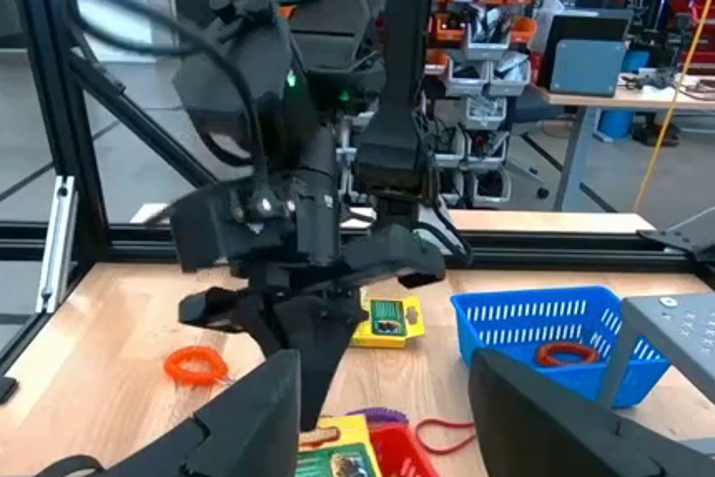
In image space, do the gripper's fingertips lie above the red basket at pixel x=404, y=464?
Yes

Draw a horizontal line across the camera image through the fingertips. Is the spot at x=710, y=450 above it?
No

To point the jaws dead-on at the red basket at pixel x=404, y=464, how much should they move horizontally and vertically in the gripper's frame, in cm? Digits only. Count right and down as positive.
[+3.4, +16.7]

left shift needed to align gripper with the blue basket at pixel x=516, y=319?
No

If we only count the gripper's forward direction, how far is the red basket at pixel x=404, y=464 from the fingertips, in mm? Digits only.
172

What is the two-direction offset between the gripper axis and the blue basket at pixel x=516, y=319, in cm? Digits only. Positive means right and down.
[+15.8, +15.4]

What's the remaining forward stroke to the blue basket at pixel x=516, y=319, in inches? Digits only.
13.9

